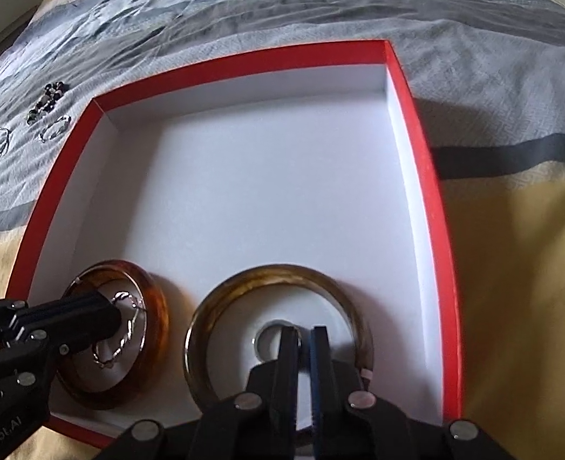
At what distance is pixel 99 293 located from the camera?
0.469ft

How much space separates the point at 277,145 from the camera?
7.25 inches

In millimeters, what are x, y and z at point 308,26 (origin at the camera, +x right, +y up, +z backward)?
(22, 191, -269)

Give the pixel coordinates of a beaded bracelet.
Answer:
(46, 99)

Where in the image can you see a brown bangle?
(154, 312)

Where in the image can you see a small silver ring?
(266,337)

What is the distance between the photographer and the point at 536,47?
227 millimetres

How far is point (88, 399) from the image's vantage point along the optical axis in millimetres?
120

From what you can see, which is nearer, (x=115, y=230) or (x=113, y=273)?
(x=113, y=273)

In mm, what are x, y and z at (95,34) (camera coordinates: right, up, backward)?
(-338, 352, -448)

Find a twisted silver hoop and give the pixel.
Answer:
(130, 334)

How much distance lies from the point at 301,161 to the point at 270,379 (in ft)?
0.388

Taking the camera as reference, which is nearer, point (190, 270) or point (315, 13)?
point (190, 270)

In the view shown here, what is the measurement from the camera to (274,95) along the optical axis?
0.654 feet

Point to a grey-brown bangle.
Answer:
(211, 307)

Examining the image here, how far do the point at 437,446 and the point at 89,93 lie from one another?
393 mm

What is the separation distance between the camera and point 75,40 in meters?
0.467

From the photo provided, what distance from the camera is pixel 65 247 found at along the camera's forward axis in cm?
17.3

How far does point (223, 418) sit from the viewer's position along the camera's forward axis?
0.226 feet

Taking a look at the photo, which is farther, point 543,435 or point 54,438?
point 54,438

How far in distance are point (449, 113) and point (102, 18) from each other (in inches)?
27.89

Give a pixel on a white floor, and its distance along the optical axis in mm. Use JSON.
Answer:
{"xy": [353, 191], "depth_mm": 160}

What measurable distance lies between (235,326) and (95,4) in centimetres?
111.6
